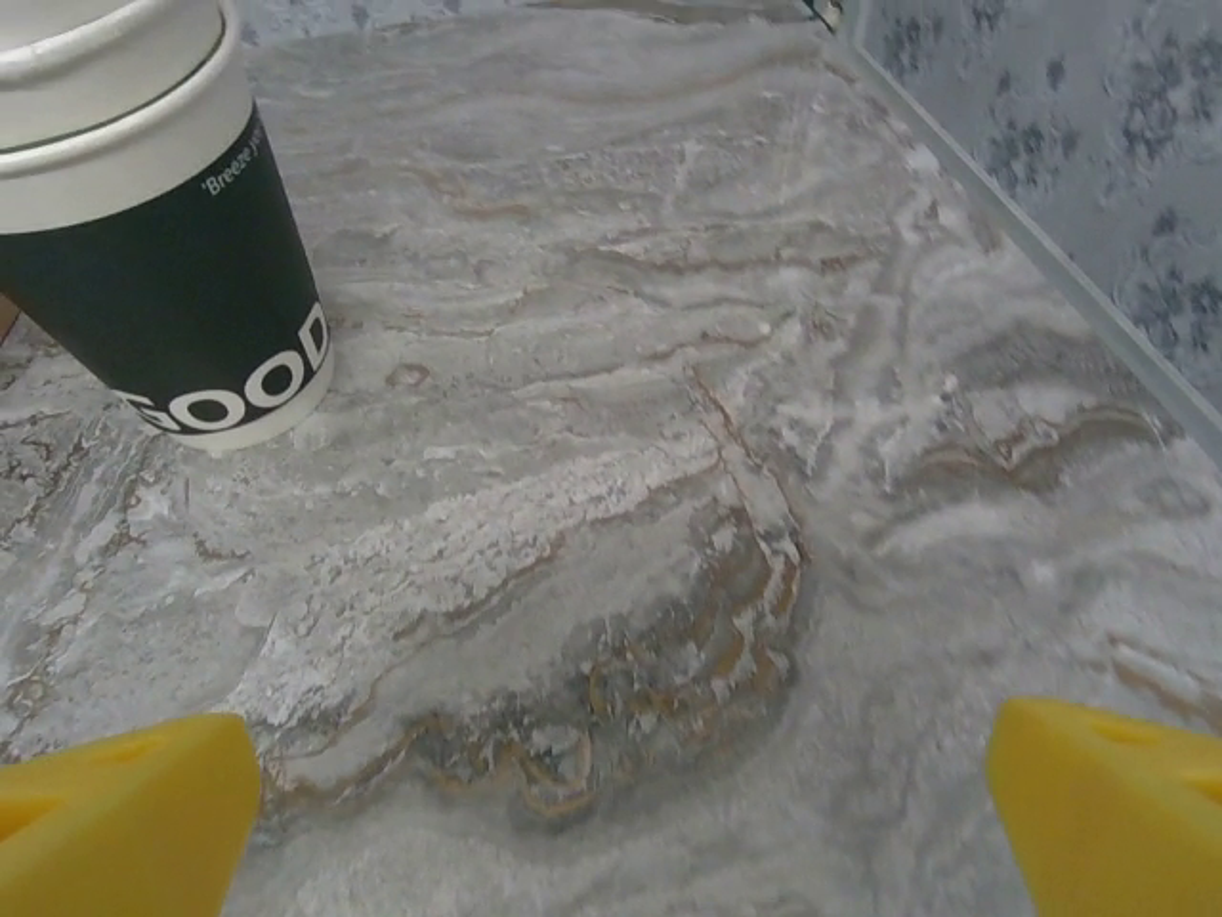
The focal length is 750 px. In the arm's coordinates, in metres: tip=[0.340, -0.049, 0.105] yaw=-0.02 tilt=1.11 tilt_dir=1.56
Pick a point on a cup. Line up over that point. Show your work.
Cup: pixel (182, 287)
Going straight down, the gripper lands at: (635, 870)
Gap right in the picture ≈ -0.106 m
Gap up in the picture ≈ 0.117 m
Picture right, in the arm's axes = (cos(yaw), sin(yaw)) = (cos(-0.02), sin(-0.02)) = (1.000, -0.020)
Picture up, in the arm's axes = (-sin(yaw), cos(yaw)) = (0.020, 1.000)
Move = gap right × picture right + gap up × picture up = -0.106 × (1.000, -0.020) + 0.117 × (0.020, 1.000) = (-0.104, 0.119) m
Target = tip + move = (0.340, -0.049) + (-0.104, 0.119) = (0.236, 0.070) m
Distance to move = √((-0.104)² + 0.119²) = 0.158 m
Lined up before moving (within 0.02 m)? 0.158 ≥ 0.02, so no
